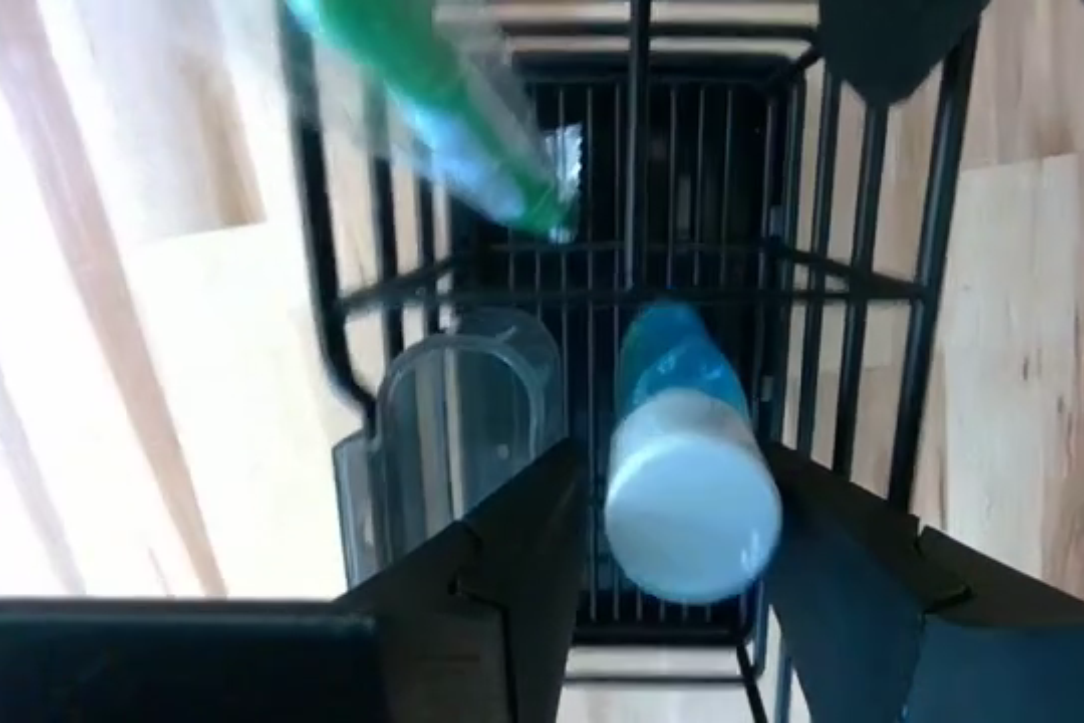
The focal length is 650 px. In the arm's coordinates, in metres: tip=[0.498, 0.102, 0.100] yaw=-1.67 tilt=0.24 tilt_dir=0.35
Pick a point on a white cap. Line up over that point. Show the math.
White cap: at (693, 519)
Spot straight below the gripper: (673, 480)
Gap right in the picture ≈ 0.002 m
Gap up in the picture ≈ 0.005 m (as if seen from straight overhead; perspective puts the point's pixel below the landing spot)
Picture right, in the arm's axes = (cos(yaw), sin(yaw)) = (cos(-1.67), sin(-1.67)) = (-0.099, -0.995)
Picture up, in the arm's axes = (-sin(yaw), cos(yaw)) = (0.995, -0.099)
Move = gap right × picture right + gap up × picture up = 0.002 × (-0.099, -0.995) + 0.005 × (0.995, -0.099) = (0.005, -0.002) m
Goal = tip + move = (0.498, 0.102) + (0.005, -0.002) = (0.503, 0.100) m
Distance to move = √(0.005² + (-0.002)²) = 0.005 m
Already lined up (within 0.02 m)? 0.005 < 0.02, so yes
